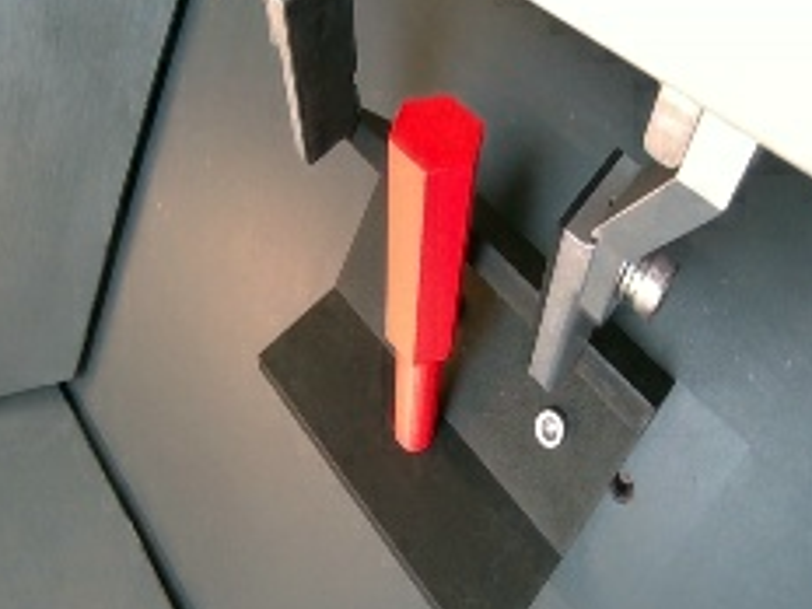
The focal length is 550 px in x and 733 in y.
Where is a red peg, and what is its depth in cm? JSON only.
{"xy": [435, 141], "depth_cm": 12.2}
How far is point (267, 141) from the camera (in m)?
0.259
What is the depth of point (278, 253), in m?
0.258
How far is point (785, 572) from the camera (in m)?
0.158
